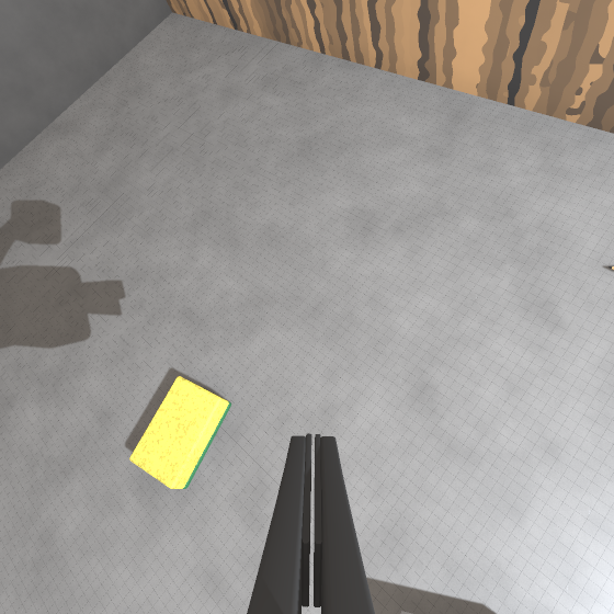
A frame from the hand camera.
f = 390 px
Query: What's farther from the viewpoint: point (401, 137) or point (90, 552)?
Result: point (401, 137)
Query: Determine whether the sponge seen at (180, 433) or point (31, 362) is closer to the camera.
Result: the sponge seen at (180, 433)
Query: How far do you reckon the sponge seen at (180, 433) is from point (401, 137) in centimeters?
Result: 43.7 cm
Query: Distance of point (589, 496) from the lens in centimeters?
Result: 29.9 cm
